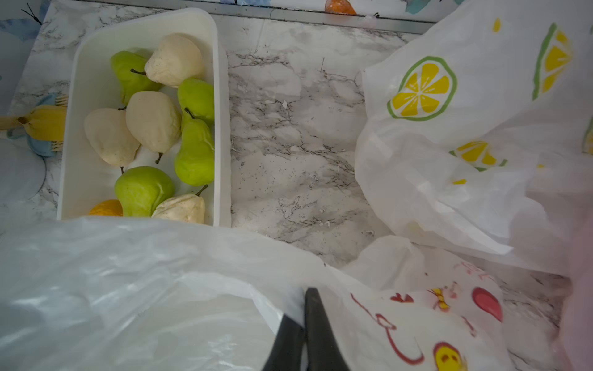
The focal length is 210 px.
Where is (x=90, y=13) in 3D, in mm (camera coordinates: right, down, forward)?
(-438, -336, 436)

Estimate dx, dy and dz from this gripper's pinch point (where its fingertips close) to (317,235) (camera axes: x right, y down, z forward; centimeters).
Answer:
(2.9, 2.0, 21.3)

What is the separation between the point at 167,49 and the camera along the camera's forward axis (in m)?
0.306

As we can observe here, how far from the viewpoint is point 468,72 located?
20.7 cm

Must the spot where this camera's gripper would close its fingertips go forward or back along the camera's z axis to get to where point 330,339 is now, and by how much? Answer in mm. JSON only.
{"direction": "back", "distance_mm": 30}

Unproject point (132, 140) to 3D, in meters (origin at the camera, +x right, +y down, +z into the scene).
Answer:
(-0.262, -0.065, 0.329)

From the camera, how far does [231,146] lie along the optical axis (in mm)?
345

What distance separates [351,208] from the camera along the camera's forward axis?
0.307m

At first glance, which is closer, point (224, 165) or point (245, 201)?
point (224, 165)

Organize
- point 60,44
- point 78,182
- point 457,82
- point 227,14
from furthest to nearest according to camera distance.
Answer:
point 60,44
point 227,14
point 78,182
point 457,82

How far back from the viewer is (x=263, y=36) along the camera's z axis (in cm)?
36.9

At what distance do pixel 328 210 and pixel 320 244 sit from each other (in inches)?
1.87

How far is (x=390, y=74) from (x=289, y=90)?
16.1cm

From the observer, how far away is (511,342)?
0.843 ft

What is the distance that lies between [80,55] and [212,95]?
232mm

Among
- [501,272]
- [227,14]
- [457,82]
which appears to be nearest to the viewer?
[457,82]

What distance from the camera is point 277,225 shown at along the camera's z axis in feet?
1.046

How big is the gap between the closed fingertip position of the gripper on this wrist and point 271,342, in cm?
8.0

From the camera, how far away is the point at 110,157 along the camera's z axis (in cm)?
31.9

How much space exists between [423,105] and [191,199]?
12.08 inches

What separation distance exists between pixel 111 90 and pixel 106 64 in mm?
36

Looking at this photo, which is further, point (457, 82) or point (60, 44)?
point (60, 44)

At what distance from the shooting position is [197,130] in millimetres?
285

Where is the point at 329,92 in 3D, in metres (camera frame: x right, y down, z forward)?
(0.051, -0.139, 0.337)

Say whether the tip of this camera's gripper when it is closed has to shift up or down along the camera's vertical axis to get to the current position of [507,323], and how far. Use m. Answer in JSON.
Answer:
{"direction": "down", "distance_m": 0.113}

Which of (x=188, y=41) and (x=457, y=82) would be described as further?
(x=188, y=41)

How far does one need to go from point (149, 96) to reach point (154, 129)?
46 mm
